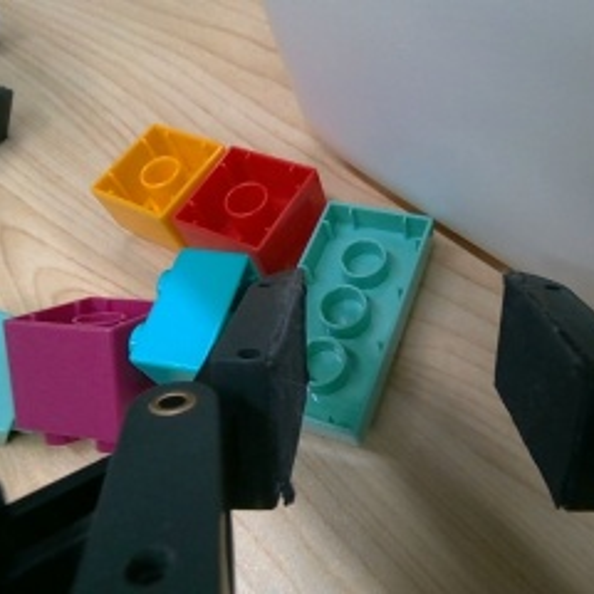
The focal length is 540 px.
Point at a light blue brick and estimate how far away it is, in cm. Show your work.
Location: (189, 318)
Edge pixels: (149, 375), (221, 254)
Size in pixels = sqrt((221 - 149)^2 + (375 - 254)^2) = 141 px
Physical size ≈ 3.3 cm
Distance = focal length * physical size / size in pixels = 540 * 3.3 / 141 = 12.6 cm
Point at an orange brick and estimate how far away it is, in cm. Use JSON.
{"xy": [159, 174], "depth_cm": 17.1}
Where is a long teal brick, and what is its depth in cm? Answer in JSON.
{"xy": [362, 318], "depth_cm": 13.8}
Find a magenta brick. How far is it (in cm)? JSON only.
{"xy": [77, 360], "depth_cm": 12.8}
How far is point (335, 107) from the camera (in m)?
0.15
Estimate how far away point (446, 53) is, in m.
0.10
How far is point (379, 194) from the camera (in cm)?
17.4
